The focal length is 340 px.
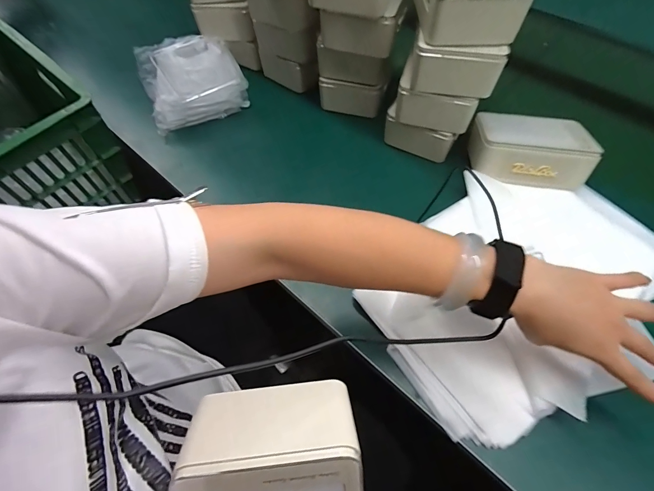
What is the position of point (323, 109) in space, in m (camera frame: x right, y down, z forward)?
(-0.005, -0.238, 0.598)

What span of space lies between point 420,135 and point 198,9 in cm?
43.7

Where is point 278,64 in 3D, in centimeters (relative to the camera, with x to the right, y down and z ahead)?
(-8.6, -31.8, 60.0)

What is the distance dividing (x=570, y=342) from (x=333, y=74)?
473mm

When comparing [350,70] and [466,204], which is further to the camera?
[350,70]

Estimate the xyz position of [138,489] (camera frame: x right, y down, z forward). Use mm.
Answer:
(-135, 173, 243)

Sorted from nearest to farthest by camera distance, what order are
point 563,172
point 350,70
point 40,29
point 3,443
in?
1. point 3,443
2. point 563,172
3. point 350,70
4. point 40,29

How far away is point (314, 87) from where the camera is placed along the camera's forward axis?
597 mm

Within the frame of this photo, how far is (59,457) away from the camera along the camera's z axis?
201 millimetres

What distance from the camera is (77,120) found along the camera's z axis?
526 millimetres

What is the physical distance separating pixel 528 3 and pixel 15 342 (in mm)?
505

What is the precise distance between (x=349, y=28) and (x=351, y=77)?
0.262ft

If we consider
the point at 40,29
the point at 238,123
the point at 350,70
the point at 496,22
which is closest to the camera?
the point at 496,22

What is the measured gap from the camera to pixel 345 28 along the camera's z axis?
46.0cm

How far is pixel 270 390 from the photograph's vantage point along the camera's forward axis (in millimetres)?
227

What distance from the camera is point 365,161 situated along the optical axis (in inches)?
22.85

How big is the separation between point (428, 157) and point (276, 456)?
0.45 metres

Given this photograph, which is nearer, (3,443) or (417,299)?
(3,443)

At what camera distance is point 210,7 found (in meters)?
0.58

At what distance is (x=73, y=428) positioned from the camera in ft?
0.68

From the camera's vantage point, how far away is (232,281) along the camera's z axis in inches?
10.02

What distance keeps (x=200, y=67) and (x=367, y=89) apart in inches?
11.39

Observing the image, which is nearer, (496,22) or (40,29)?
(496,22)
